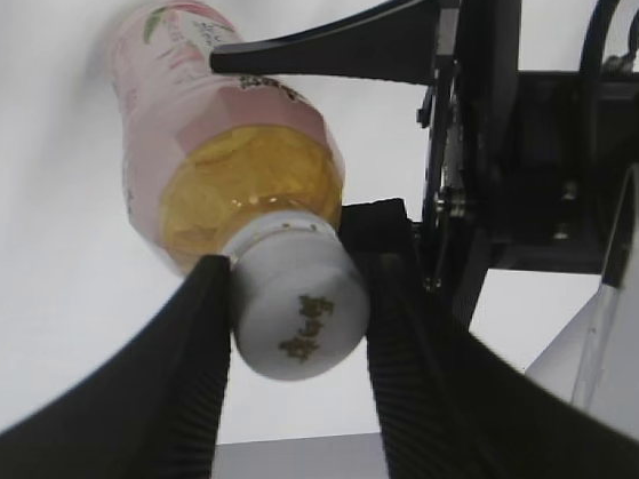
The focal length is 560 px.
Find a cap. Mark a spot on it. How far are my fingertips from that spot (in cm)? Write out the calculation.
Where the fingertips would meet: at (302, 301), depth ≈ 12.1 cm
Cap: at (298, 289), depth ≈ 10.7 cm
Ahead = object depth - fingertip depth = 10.7 - 12.1 = -1.4 cm
Right of the fingertips ≈ -0.1 cm
Down from the fingertips ≈ -0.5 cm
Distance = √(ahead² + right² + down²) = √((-1.4)² + (-0.1)² + (-0.5)²) = 1.5 cm
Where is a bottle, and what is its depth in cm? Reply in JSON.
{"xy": [232, 164], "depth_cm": 15.3}
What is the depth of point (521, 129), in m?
0.16
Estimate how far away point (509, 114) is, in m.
0.16
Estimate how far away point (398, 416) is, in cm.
9.8
